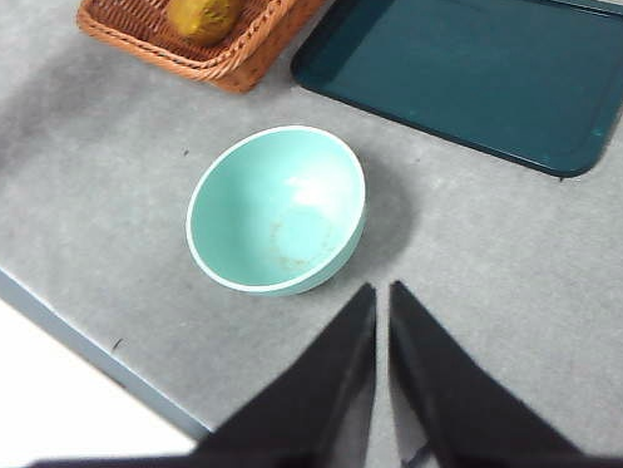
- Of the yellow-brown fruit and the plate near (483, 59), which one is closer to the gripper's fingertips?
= plate
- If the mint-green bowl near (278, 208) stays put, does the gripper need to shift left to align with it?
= Yes.
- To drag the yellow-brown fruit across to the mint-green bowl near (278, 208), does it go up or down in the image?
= down
